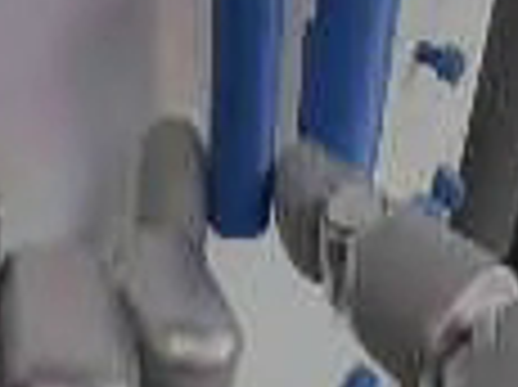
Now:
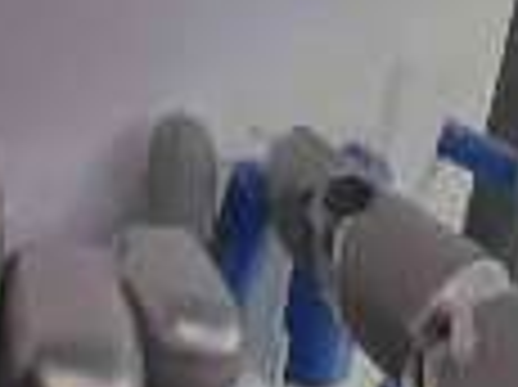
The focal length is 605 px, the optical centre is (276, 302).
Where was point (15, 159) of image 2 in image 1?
out of view
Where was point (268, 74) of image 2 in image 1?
out of view
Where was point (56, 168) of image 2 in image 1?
out of view
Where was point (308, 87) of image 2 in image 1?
out of view
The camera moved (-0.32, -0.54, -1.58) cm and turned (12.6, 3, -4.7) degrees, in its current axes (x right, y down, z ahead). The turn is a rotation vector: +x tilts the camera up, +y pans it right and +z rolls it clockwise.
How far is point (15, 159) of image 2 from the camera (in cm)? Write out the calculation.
In image 1: out of view, so can't triangulate
Depth by eye: about 11.0 cm
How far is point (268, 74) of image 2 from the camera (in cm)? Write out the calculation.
In image 1: out of view, so can't triangulate
Depth by eye: about 16.6 cm
